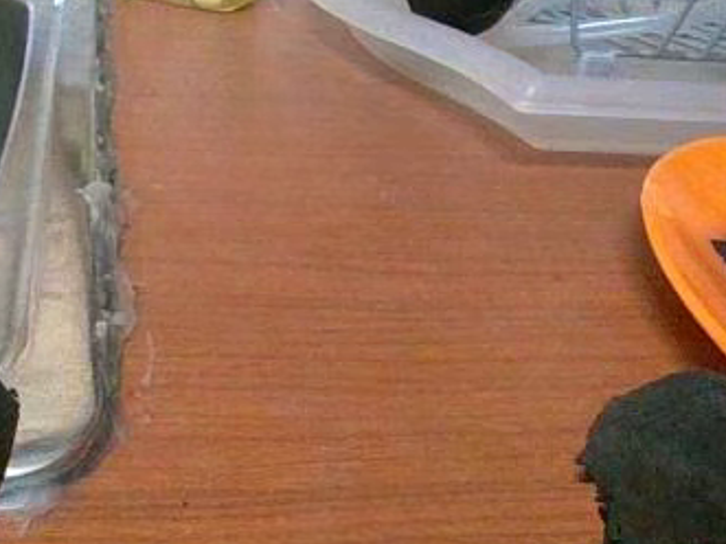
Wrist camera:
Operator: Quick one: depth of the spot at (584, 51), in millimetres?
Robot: 375 millimetres
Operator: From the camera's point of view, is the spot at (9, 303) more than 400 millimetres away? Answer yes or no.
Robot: no
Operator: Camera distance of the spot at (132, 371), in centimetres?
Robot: 18.1 centimetres
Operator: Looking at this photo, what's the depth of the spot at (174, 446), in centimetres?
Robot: 16.5 centimetres
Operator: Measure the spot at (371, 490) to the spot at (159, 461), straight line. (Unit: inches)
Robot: 1.6 inches
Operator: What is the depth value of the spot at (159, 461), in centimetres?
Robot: 16.0 centimetres
